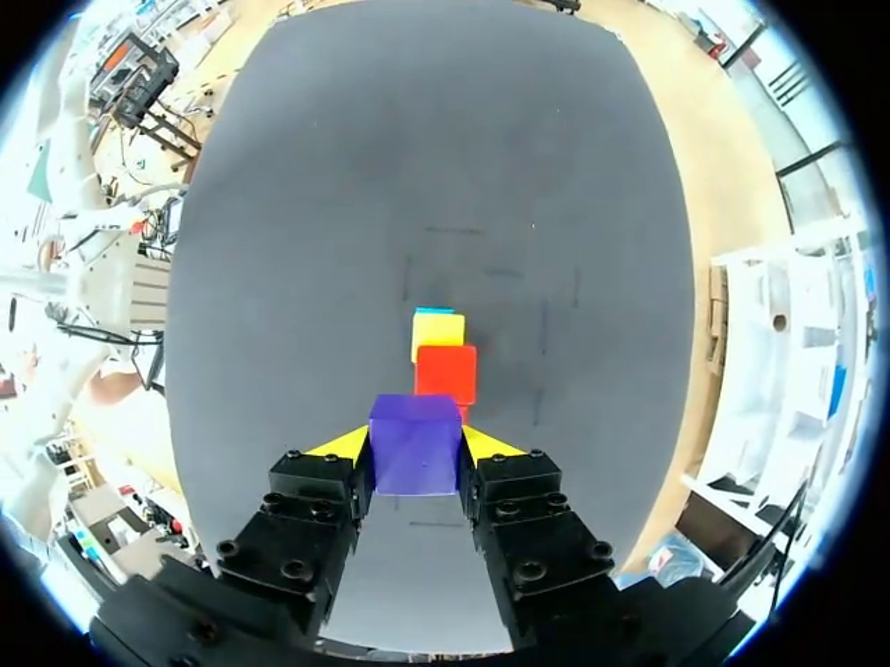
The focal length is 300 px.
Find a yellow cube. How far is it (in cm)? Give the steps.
Location: (431, 327)
Edges: (411, 336), (464, 339)
Apparent size = √((464 − 411)² + (339 − 336)²) = 53 px
Actual size ≈ 3.1 cm
Distance from the camera = focal length × actual size / apparent size = 300 × 3.1 / 53 = 17.5 cm
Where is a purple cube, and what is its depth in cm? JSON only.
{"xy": [415, 430], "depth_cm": 9.3}
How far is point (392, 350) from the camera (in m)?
0.264
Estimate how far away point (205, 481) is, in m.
0.281
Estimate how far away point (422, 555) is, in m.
0.261
